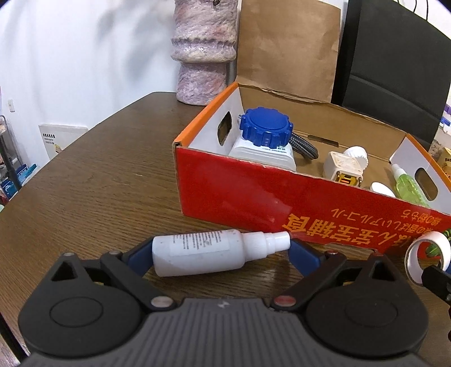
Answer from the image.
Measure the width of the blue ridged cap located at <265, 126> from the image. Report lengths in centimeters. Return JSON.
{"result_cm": 5.3}
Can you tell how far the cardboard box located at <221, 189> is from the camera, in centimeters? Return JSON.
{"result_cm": 15.0}
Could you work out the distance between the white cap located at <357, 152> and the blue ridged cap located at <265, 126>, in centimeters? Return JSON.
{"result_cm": 14.5}
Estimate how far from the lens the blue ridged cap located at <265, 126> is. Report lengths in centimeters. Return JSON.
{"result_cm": 19.3}
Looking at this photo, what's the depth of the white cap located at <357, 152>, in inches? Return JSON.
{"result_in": 9.3}
